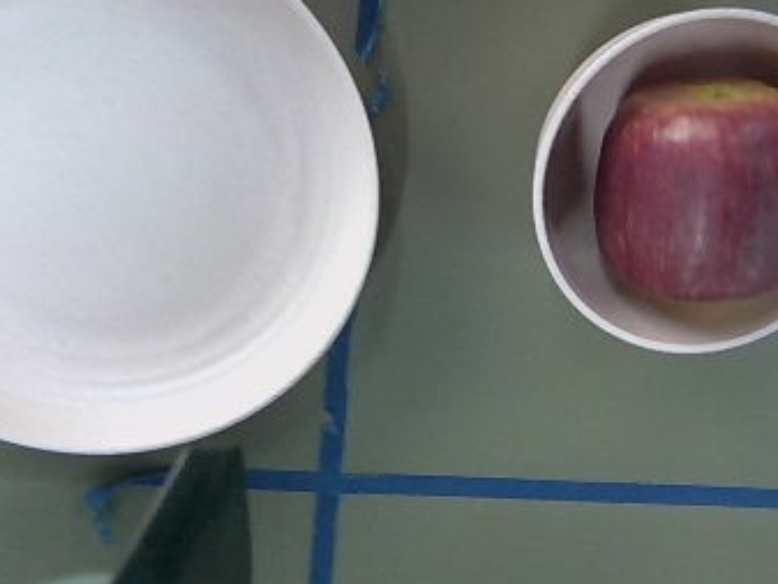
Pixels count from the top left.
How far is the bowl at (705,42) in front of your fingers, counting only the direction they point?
24.0 cm

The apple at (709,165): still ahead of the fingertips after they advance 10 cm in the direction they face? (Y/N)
Y

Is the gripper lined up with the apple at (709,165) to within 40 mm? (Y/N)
N

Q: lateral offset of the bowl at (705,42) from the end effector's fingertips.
right 5.9 cm

